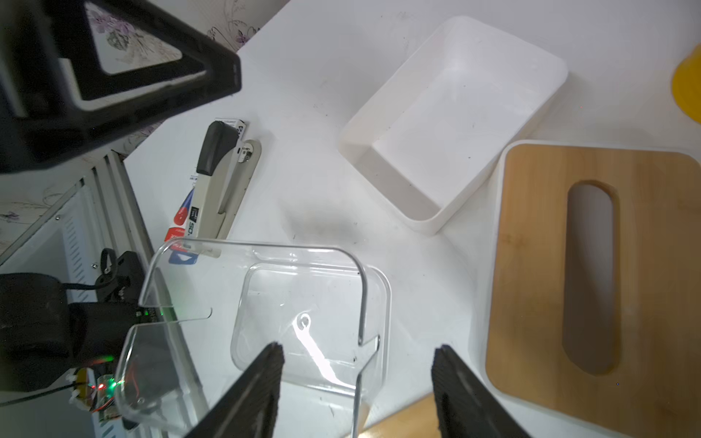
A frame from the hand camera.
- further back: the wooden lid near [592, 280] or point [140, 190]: point [140, 190]
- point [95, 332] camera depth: 263 millimeters
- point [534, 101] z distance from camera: 259 millimeters
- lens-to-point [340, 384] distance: 235 millimeters
